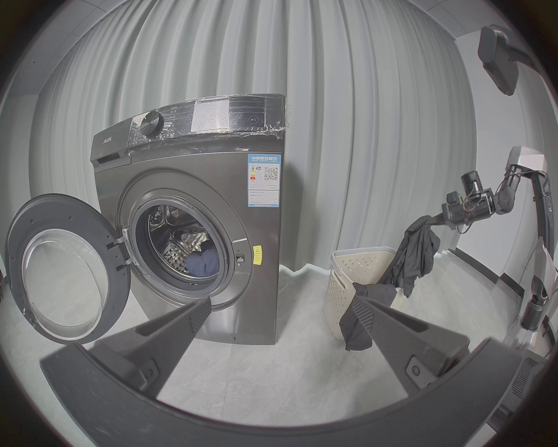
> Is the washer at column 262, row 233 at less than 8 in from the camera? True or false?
False
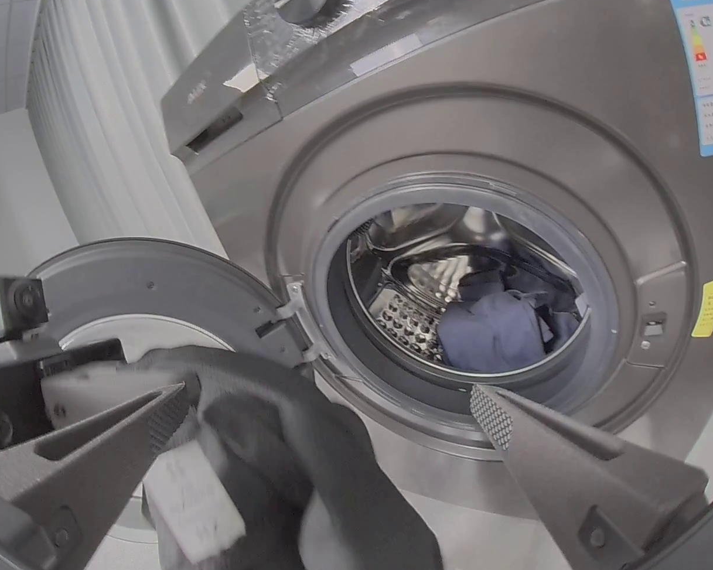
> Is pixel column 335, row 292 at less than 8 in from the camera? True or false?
False
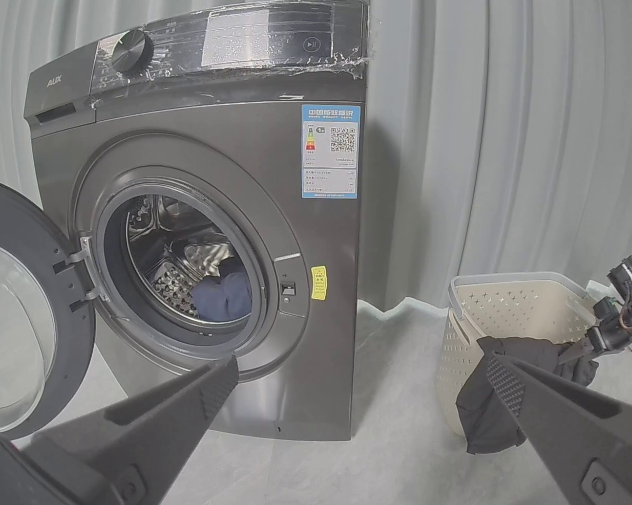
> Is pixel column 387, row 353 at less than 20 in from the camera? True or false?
False
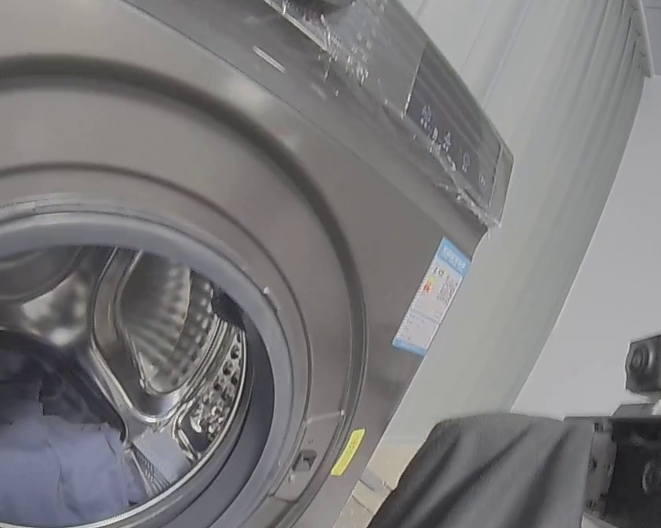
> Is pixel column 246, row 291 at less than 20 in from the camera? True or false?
True
